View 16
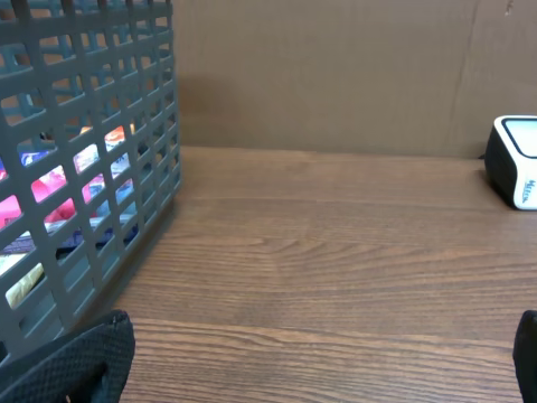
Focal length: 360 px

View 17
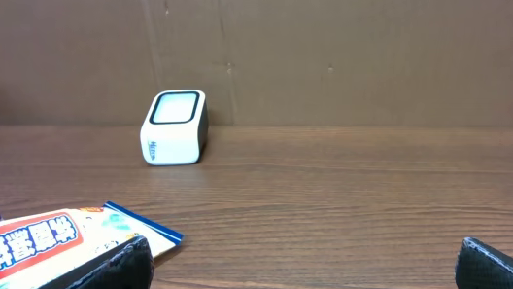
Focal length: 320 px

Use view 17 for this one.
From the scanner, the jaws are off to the right as seen in the photo.
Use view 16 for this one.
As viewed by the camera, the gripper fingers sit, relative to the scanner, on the left.
